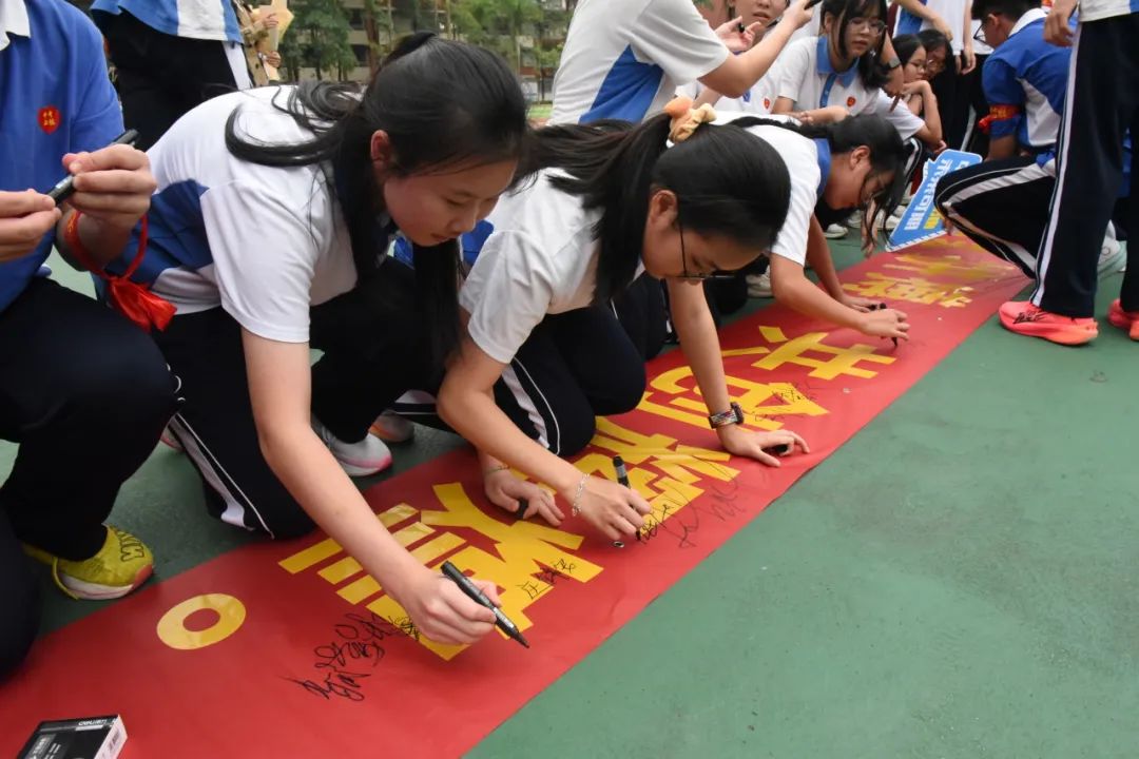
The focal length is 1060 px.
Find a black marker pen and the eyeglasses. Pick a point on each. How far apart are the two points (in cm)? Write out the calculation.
Black marker pen: pixel (70, 180), depth ≈ 127.2 cm
Eyeglasses: pixel (686, 260), depth ≈ 159.2 cm
Offset across the image ≈ 77.9 cm
Depth offset = 159.2 − 127.2 = 32.0 cm
Total distance = √(offset across the image² + depth offset²) = √(77.9² + 32.0²) = 84.2 cm
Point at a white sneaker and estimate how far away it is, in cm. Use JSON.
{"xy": [355, 452], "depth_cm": 190.5}
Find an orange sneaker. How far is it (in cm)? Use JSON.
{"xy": [1047, 325], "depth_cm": 257.8}
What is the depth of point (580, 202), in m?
1.651
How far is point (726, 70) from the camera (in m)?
2.375
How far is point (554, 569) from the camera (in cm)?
160.2
